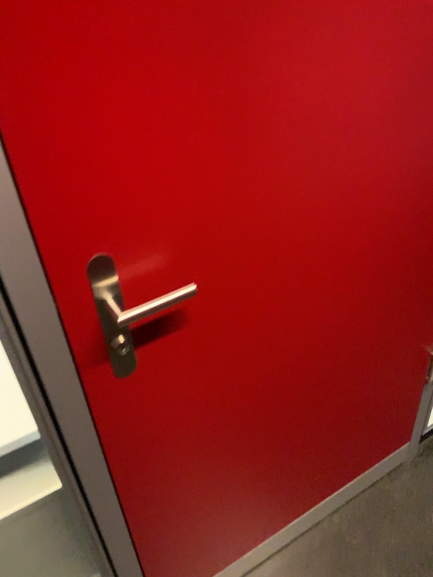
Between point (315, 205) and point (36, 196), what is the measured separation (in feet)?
1.59

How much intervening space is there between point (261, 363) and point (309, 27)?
0.61m

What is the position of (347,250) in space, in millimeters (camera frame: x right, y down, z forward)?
(267, -65, 967)

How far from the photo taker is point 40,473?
101cm

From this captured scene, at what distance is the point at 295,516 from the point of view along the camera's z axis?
1423 mm

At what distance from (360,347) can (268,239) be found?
1.61 ft

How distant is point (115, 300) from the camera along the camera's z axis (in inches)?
28.4

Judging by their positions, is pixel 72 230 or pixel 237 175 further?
pixel 237 175

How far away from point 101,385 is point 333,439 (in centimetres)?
79

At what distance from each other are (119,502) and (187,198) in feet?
2.09

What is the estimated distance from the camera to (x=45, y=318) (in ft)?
2.19

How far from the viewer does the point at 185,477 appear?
103 cm

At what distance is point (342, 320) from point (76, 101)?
2.44 ft

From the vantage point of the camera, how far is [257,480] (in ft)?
3.93

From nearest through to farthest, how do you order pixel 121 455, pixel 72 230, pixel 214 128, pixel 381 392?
pixel 72 230 → pixel 214 128 → pixel 121 455 → pixel 381 392

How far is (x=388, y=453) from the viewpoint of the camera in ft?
5.21

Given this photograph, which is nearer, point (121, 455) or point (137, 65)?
point (137, 65)

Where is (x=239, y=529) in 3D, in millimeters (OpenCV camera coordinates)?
(63, 661, 1273)

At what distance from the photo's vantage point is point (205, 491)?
43.1 inches

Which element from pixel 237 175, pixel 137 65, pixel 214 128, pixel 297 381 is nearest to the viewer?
pixel 137 65

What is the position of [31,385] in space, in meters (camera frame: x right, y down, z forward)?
(-0.28, 0.16, 0.72)

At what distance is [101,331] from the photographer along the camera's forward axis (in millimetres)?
733

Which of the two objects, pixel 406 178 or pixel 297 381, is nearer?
pixel 406 178
